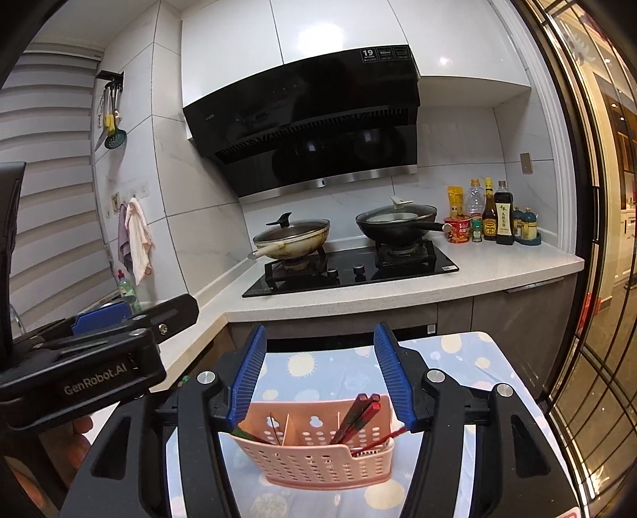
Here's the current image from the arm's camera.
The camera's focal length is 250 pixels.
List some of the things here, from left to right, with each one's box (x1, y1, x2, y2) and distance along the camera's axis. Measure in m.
clear plastic bottle: [117, 269, 142, 313], 0.802 m
pink towel: [125, 197, 153, 286], 0.723 m
black range hood: [184, 45, 420, 202], 0.778 m
pink plastic basket: [231, 395, 394, 490], 0.206 m
black gas stove: [242, 240, 459, 297], 0.955 m
frying pan with lid: [248, 212, 330, 260], 0.871 m
red chopstick: [340, 402, 381, 443], 0.164 m
black wok: [356, 197, 451, 247], 0.783 m
red food container: [444, 216, 471, 243], 0.954 m
yellow food packet: [447, 186, 464, 217], 1.025 m
clear plastic bottle: [464, 179, 485, 232], 0.966 m

